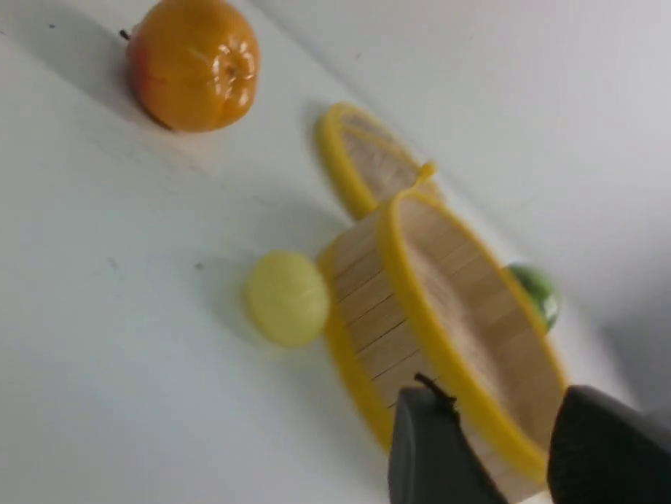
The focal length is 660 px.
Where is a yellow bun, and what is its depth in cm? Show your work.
Location: (288, 297)
Edge pixels: (261, 259), (314, 338)
Apparent size = sqrt((314 - 261)^2 + (338 - 259)^2) = 95 px
Physical size ≈ 5.1 cm
Depth = focal length * physical size / apparent size = 660 * 5.1 / 95 = 35.4 cm
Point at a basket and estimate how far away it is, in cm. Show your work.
Location: (433, 316)
Edge pixels: (361, 221), (530, 494)
Apparent size = sqrt((530 - 361)^2 + (494 - 221)^2) = 321 px
Physical size ≈ 19.4 cm
Depth = focal length * physical size / apparent size = 660 * 19.4 / 321 = 39.9 cm
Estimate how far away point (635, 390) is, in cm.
113.2
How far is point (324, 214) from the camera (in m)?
0.516
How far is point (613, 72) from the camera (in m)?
0.781
